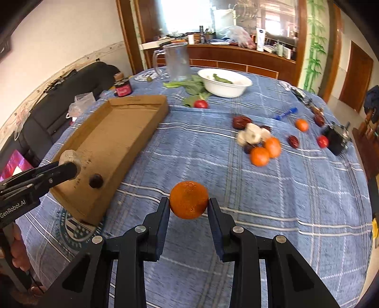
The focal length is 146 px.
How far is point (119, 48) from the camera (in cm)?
111.9
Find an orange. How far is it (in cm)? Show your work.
Position in the image: (189, 199)
Edge pixels: (169, 200), (208, 200)
Size in pixels = 208 - 169 = 39 px
True size ≈ 3.1 cm
Depth = focal length · true size / size in pixels = 146 · 3.1 / 39 = 11.6 cm
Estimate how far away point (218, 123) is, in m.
0.294
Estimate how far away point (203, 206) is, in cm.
11.1
